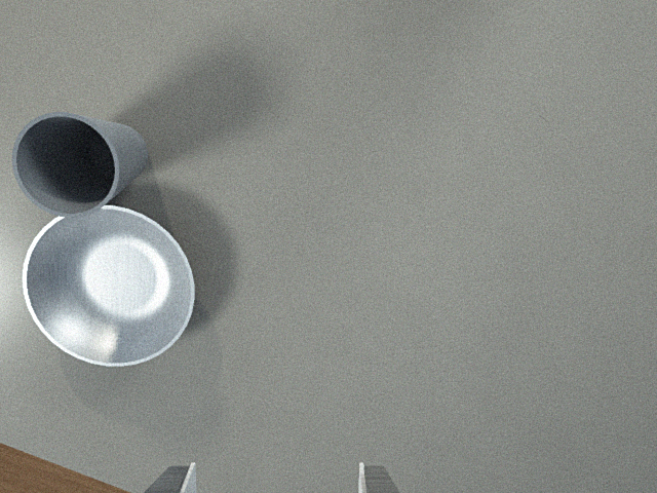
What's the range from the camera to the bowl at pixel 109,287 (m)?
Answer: 0.512 metres, roughly.
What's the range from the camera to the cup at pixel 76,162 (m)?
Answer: 0.457 metres, roughly.
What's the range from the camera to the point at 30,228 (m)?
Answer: 0.500 metres, roughly.
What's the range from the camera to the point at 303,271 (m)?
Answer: 0.518 metres, roughly.
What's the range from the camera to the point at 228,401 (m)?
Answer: 0.548 metres, roughly.
